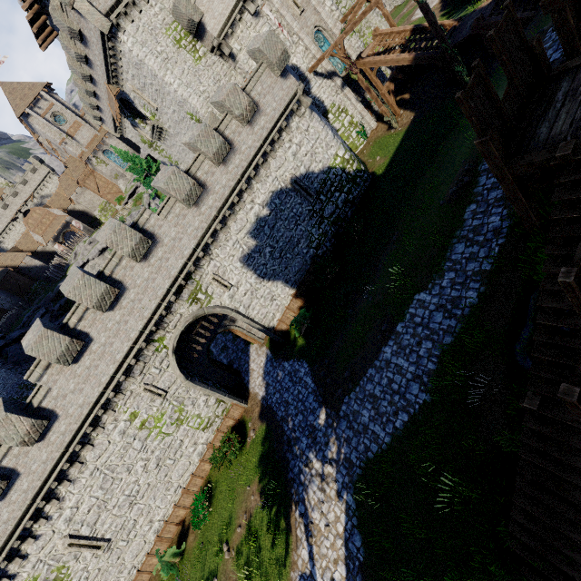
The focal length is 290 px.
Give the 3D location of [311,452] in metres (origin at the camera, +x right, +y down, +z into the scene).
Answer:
(1.00, 7.59, 13.61)

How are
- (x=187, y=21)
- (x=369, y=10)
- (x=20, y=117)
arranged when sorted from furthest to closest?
(x=20, y=117) → (x=187, y=21) → (x=369, y=10)

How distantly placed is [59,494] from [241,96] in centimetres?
2375

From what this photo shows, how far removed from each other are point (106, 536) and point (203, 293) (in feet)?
48.7

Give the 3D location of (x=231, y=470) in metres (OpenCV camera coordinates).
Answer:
(-3.50, 10.77, 17.36)

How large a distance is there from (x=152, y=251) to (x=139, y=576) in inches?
763

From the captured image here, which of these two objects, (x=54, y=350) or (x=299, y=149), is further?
(x=299, y=149)

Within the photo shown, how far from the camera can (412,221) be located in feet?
51.5

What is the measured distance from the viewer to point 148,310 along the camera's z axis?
15.9 meters

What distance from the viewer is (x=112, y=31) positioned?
20500 millimetres

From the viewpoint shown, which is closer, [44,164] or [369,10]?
[369,10]

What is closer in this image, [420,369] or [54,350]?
[420,369]

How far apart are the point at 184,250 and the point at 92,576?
19.1 metres

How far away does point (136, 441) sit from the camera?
1678 cm

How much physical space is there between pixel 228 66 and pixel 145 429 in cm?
2783

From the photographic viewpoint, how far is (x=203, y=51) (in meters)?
23.1

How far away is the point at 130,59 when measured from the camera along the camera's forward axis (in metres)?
22.2

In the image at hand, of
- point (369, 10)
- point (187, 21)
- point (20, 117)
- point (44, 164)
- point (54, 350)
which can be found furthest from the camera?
point (44, 164)

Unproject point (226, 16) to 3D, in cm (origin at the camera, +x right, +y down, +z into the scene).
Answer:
(-464, -1986, 2108)

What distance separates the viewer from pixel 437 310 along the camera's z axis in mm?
11156

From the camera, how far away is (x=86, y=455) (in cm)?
1566

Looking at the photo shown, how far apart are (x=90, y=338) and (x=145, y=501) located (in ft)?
34.9

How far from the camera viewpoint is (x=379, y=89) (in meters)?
23.6
